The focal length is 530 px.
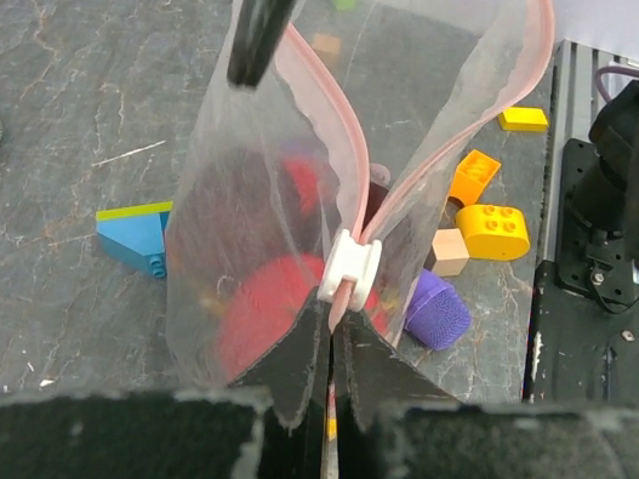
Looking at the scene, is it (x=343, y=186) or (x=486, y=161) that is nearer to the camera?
(x=343, y=186)

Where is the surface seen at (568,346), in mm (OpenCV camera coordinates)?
(207, 89, 427)

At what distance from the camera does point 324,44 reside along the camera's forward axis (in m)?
0.21

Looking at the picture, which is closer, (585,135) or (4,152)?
(4,152)

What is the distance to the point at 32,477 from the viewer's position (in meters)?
0.03

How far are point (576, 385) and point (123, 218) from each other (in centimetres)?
38.1

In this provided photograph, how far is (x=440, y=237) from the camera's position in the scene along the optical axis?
440 millimetres

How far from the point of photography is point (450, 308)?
39.0 centimetres

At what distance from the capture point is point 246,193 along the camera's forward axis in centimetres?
19.5

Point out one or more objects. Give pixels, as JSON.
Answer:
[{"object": "zipper", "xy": [348, 119]}]

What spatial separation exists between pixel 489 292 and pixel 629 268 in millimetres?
141

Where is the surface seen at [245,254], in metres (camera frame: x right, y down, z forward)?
(-0.029, 0.006, 0.209)

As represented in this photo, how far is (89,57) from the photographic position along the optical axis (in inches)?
22.12

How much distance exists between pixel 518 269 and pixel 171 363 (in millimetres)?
304

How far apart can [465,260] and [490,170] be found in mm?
122

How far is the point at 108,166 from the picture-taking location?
1.577 ft

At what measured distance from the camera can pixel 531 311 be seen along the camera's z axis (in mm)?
450

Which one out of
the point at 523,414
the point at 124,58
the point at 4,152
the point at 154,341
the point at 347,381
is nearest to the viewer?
the point at 523,414
